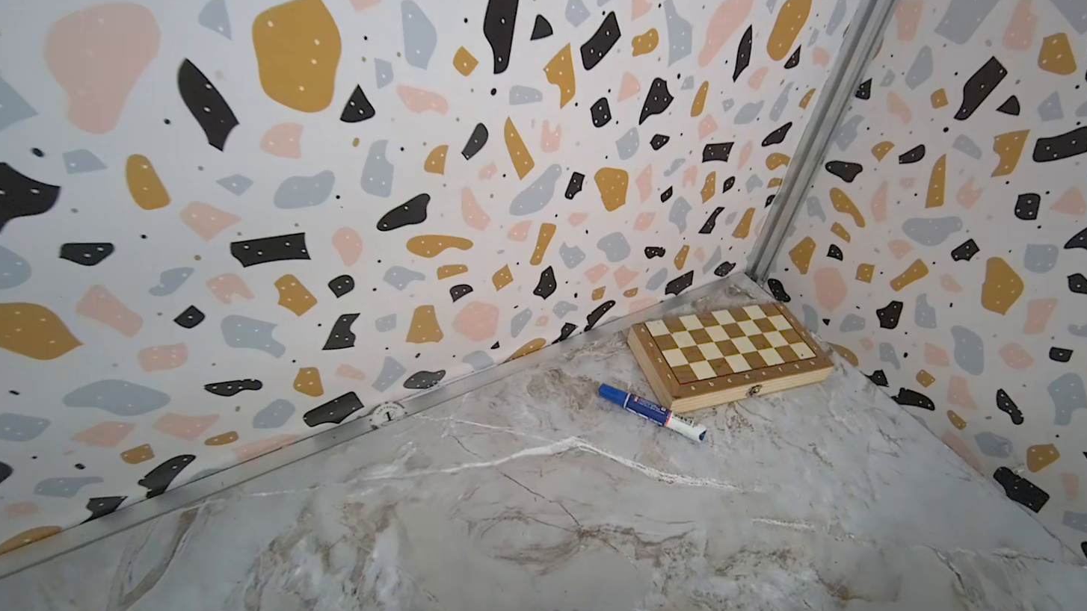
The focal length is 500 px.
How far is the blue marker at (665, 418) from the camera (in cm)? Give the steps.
True size: about 12.9 cm
Endpoints: (599, 386), (703, 436)
Apparent size = sqrt((703 - 599)^2 + (436 - 386)^2) = 115 px
Distance = focal length * true size / apparent size = 500 * 12.9 / 115 = 56.1 cm
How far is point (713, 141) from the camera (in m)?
0.61
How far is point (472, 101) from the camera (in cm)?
41.2
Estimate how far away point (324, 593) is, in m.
0.42
